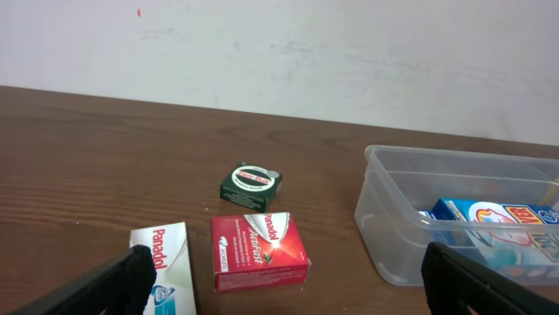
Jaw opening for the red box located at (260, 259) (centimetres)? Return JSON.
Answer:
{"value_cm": 8.5}
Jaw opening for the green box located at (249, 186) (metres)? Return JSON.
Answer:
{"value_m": 0.069}
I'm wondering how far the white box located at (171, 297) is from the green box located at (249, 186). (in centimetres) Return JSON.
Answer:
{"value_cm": 16.2}
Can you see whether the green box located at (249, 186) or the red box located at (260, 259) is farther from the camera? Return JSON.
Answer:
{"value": "green box"}
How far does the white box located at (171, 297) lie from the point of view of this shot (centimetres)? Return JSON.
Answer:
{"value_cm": 22.1}
